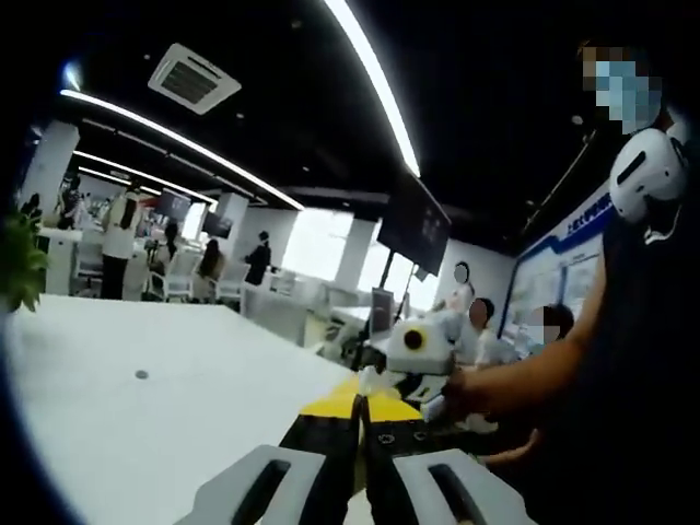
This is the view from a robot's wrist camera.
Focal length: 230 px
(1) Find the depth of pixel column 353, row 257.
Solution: about 463 cm
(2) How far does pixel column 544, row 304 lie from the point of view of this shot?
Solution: about 193 cm
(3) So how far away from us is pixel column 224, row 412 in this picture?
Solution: about 38 cm
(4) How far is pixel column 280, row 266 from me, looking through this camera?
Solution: about 502 cm
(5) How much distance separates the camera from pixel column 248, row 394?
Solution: about 48 cm
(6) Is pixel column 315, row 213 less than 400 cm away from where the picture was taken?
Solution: no
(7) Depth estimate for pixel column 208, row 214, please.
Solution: about 267 cm
